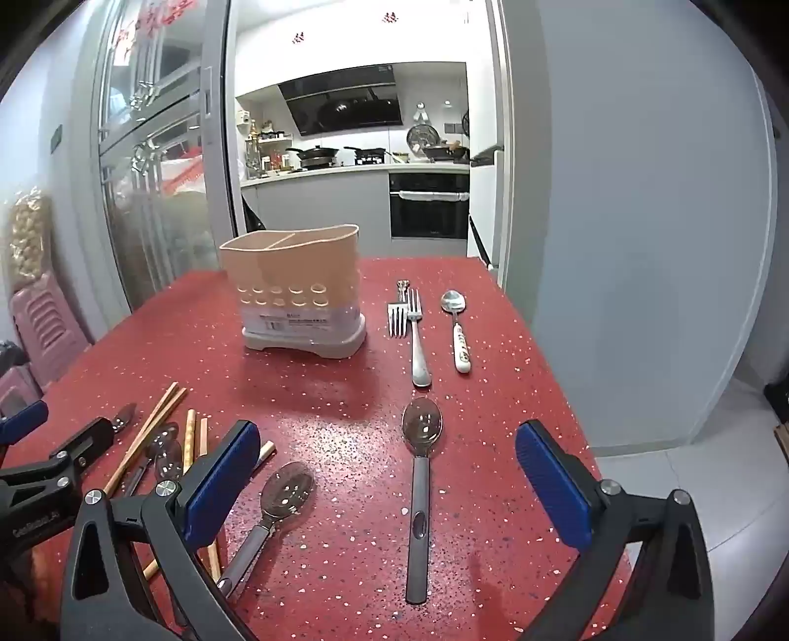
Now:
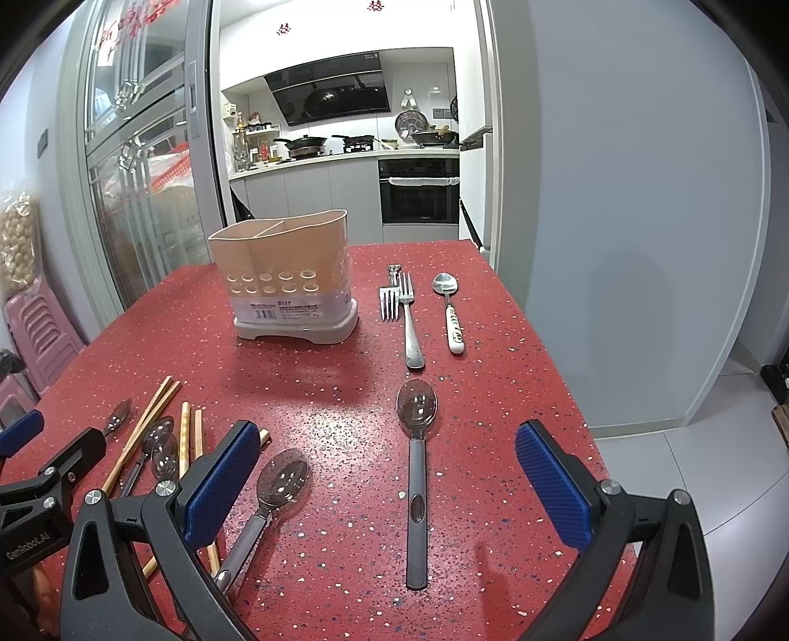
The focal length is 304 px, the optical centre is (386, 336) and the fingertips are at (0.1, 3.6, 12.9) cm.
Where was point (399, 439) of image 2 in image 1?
[403, 456]
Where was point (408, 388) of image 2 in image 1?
[414, 406]
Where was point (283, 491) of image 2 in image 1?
[287, 503]
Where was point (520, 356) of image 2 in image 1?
[525, 377]
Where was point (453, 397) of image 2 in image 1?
[458, 416]
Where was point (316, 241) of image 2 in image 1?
[328, 257]
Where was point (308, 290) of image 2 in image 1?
[318, 304]
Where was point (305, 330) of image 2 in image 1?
[313, 344]
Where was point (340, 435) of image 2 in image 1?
[345, 450]
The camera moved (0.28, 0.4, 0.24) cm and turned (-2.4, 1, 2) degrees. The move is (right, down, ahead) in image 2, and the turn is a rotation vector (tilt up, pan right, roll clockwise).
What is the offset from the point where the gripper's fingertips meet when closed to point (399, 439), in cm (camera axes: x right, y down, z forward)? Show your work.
Same point in image 1: (403, 456)
Lens distortion: small
Without the rotation = (403, 456) rotated by (2.4, -1, -2) degrees = (401, 441)
Disparity in x = 401 - 399 = 2 px, too small to triangulate
Estimated depth ≈ 21.9 cm
Right of the camera ≈ 0.9 cm
Down from the camera ≈ 7.7 cm
From the fingertips = (right, down, depth) - fingertips = (0.9, 7.7, 21.9) - (0.1, 3.6, 12.9) = (0.8, 4.1, 9.0) cm
Would the fingertips close on that exact spot? no
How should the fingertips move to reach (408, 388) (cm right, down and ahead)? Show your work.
Same point in image 1: (414, 406)
Lens distortion: small
Without the rotation = (414, 406) rotated by (2.4, -1, -2) degrees = (411, 392)
Disparity in y = 392 - 388 = 4 px, too small to triangulate
Estimated depth ≈ 24.9 cm
Right of the camera = (x - centre x) * depth / focal length = (408 - 386) * 24.9 / 304 = 1.8 cm
Down from the camera = (y - centre y) * depth / focal length = (388 - 336) * 24.9 / 304 = 4.3 cm
From the fingertips = (right, down, depth) - fingertips = (1.8, 4.3, 24.9) - (0.1, 3.6, 12.9) = (1.7, 0.7, 12.0) cm
Would the fingertips close on that exact spot? no
